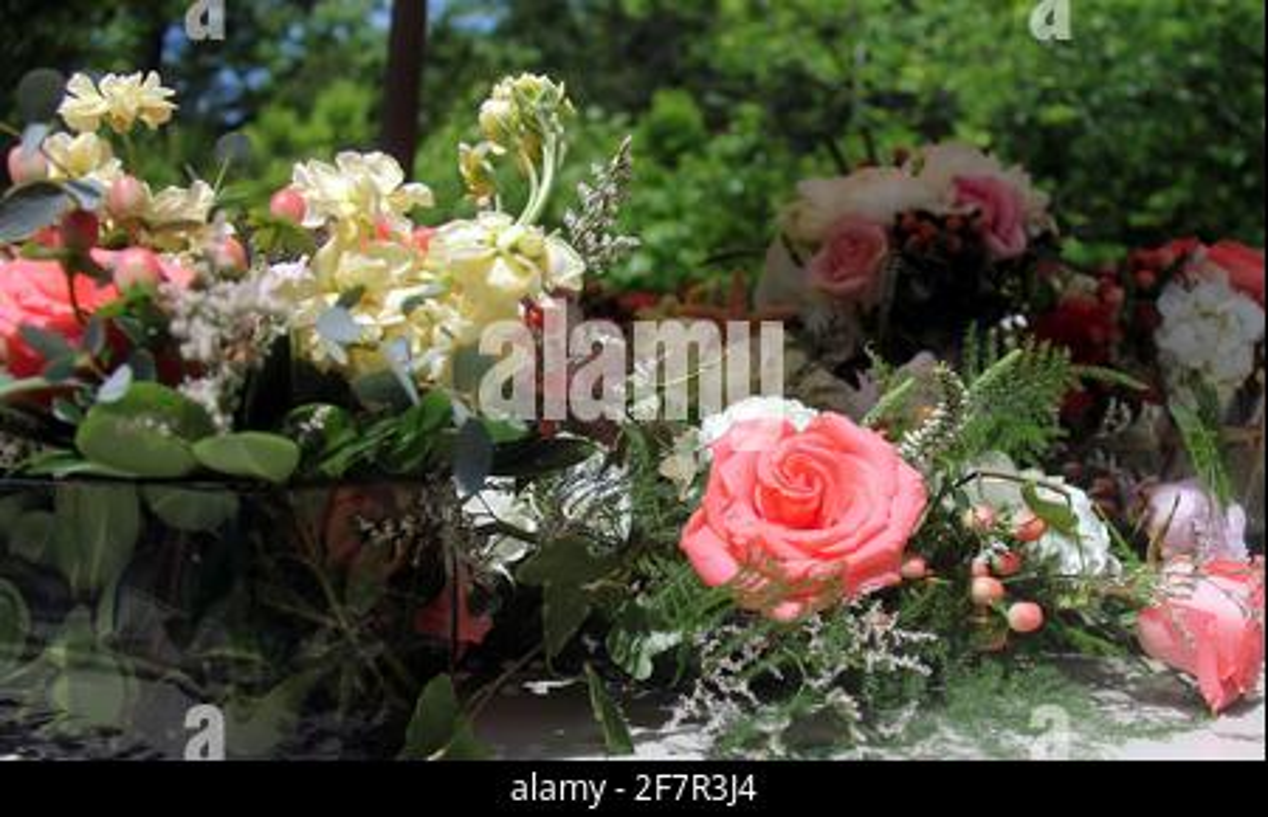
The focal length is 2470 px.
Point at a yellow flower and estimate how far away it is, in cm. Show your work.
Location: (502, 266)
Edges: (435, 252), (581, 274)
Span in pixels = √((581 - 435)² + (274 - 252)²) = 148 px
Actual span ≈ 5.4 cm
Depth = focal length × actual span / span in pixels = 2470 × 5.4 / 148 = 90.1 cm
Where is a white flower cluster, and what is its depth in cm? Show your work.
Location: (226, 333)
Edges: (204, 407), (255, 269)
Span in pixels = √((255 - 204)² + (407 - 269)²) = 147 px
Actual span ≈ 5.0 cm
Depth = focal length × actual span / span in pixels = 2470 × 5.0 / 147 = 84.0 cm
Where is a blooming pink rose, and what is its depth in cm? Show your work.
Location: (804, 514)
Edges: (683, 542), (922, 488)
Span in pixels = √((922 - 683)² + (542 - 488)²) = 245 px
Actual span ≈ 9.5 cm
Depth = focal length × actual span / span in pixels = 2470 × 9.5 / 245 = 95.8 cm
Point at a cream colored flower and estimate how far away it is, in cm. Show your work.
Location: (855, 201)
Edges: (784, 218), (928, 184)
Span in pixels = √((928 - 784)² + (218 - 184)²) = 148 px
Actual span ≈ 8.1 cm
Depth = focal length × actual span / span in pixels = 2470 × 8.1 / 148 = 135.2 cm
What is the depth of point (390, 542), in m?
0.90
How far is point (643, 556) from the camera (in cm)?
99.2
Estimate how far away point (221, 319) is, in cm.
84.2
